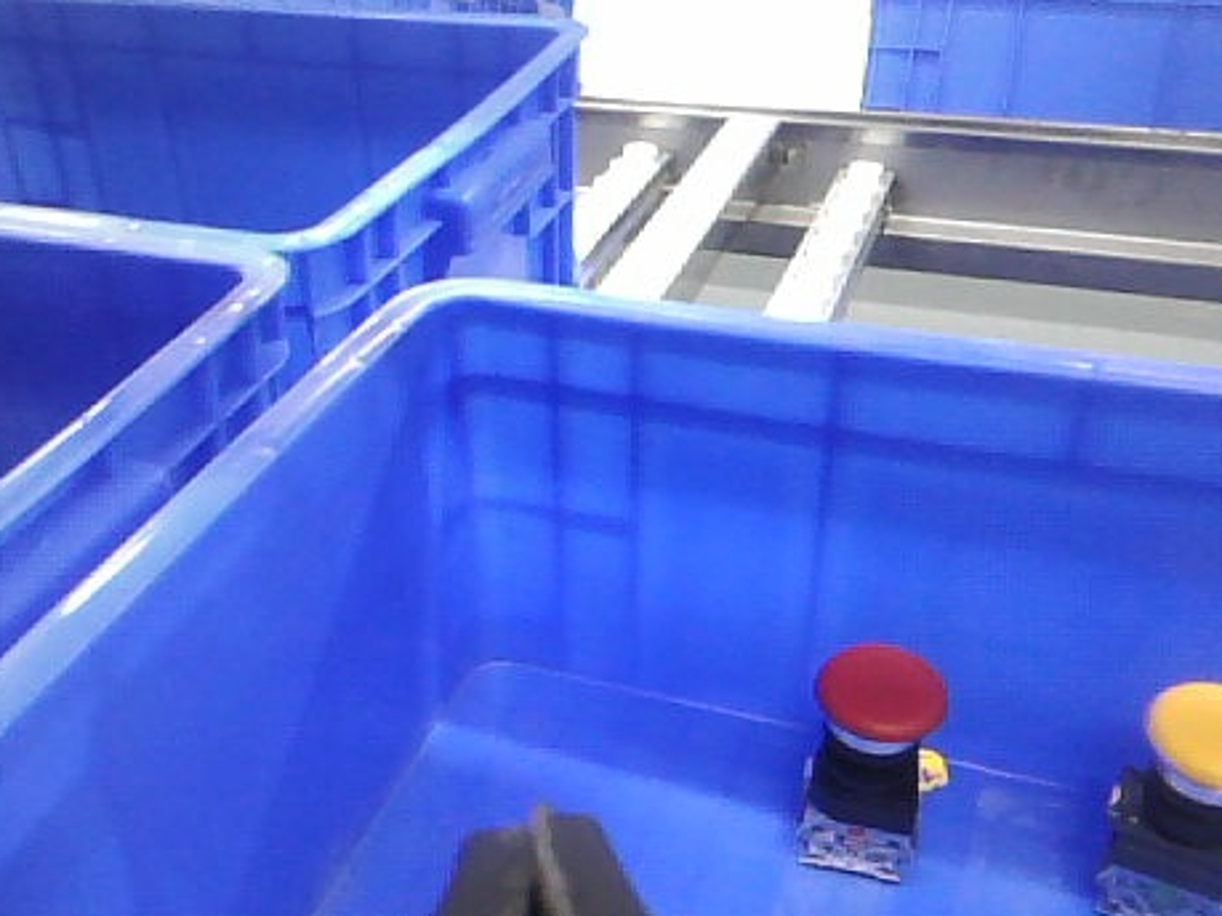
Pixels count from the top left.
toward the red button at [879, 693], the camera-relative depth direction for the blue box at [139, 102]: closer
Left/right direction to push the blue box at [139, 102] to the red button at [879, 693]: right.
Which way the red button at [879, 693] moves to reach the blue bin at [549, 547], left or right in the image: left.
